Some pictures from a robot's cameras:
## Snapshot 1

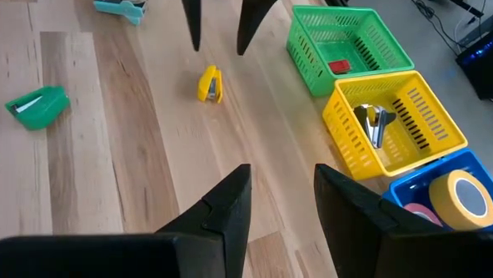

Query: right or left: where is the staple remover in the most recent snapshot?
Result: right
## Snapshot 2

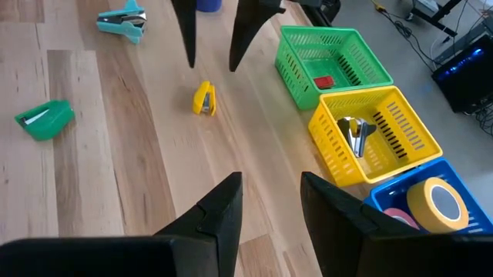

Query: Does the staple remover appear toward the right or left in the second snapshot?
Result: right
